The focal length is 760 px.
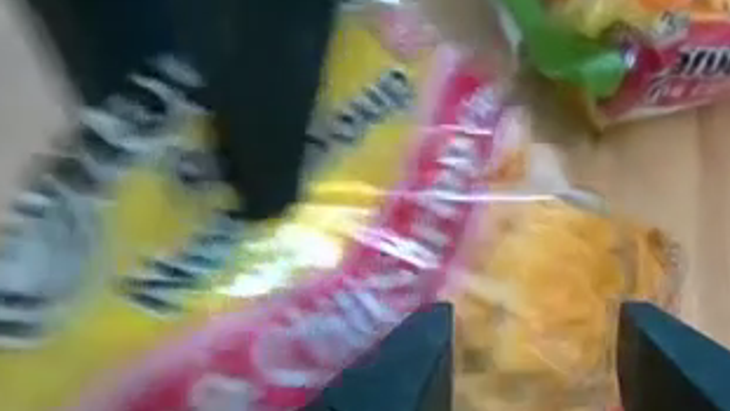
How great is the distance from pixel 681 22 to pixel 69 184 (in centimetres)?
13.9

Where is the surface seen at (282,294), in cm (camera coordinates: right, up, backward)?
(-1.1, -1.3, -11.3)

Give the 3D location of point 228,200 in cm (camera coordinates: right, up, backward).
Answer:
(-2.0, 0.1, -12.1)

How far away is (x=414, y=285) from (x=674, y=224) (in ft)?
0.350

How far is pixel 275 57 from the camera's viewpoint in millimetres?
120

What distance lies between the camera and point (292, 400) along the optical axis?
0.346 ft

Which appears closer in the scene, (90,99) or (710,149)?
(90,99)

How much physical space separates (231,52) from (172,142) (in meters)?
0.017

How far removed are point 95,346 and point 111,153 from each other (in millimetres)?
29

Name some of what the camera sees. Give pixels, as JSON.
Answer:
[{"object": "packet", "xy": [531, 320]}]

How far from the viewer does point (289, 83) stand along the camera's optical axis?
12.3cm

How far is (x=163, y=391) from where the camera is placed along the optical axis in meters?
0.103

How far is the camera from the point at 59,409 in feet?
0.332

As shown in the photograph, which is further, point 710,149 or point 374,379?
point 710,149

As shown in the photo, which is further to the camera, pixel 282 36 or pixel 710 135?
pixel 710 135

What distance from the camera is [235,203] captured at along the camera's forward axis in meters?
0.120

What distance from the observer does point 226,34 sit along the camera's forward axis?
4.51 inches

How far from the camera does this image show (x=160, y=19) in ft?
0.458
